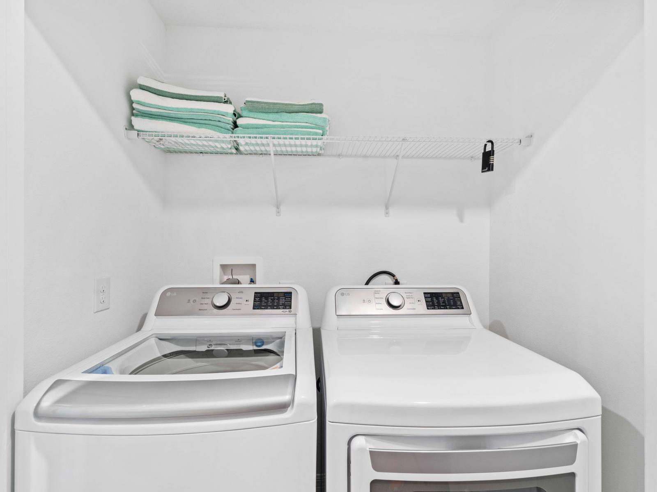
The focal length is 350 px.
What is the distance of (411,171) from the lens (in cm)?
178

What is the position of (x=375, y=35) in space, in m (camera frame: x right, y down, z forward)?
(0.24, -1.07, 1.77)

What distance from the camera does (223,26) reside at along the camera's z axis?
1716mm

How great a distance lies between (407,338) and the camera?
1.33 m

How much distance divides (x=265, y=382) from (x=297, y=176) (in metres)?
1.13

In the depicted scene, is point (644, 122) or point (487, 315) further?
point (487, 315)

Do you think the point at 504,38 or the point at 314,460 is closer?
the point at 314,460

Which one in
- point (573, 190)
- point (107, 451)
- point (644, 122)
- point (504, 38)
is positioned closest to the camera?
point (107, 451)

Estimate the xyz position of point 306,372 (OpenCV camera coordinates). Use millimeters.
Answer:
(-59, 335, 928)

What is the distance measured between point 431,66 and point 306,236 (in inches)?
42.3

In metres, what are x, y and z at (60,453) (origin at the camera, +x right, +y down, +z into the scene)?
(-0.58, 0.45, 0.76)

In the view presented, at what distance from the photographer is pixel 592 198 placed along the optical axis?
111 cm

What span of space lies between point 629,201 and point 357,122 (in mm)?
1156

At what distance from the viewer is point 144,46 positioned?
4.90 ft

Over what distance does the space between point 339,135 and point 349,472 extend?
1.44 metres

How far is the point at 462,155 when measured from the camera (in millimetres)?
1729

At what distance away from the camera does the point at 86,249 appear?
1.12 metres

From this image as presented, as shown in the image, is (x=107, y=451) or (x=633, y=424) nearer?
(x=107, y=451)

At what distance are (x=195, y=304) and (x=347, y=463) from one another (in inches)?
34.8

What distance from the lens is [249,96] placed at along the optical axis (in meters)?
1.74

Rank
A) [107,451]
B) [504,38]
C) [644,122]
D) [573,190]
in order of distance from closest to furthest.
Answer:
[107,451] < [644,122] < [573,190] < [504,38]

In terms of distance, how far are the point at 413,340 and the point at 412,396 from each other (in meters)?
0.48

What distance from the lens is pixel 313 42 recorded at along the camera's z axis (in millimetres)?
1749
